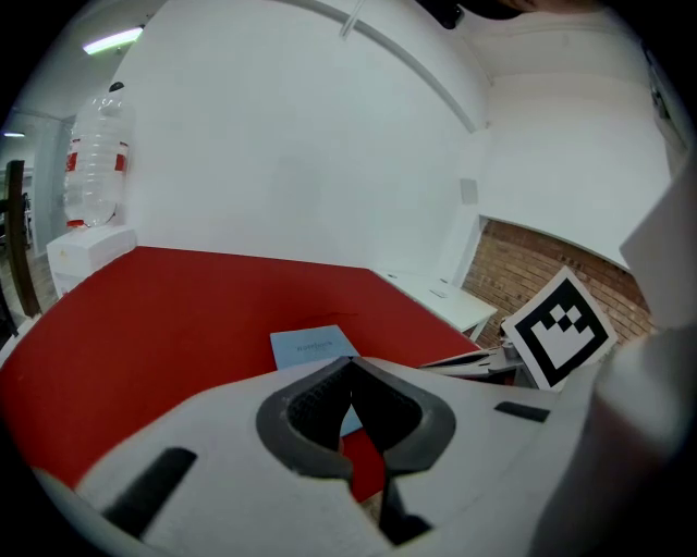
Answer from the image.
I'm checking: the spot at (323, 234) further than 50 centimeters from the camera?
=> Yes.
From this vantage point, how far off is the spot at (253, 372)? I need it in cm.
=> Around 21.6 centimeters.
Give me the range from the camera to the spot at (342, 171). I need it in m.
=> Around 0.709 meters.
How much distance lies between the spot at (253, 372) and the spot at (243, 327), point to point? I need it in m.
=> Around 0.111 meters.
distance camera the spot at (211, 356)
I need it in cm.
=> Around 20.8 centimeters.
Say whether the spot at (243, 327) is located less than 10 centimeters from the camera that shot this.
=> No.
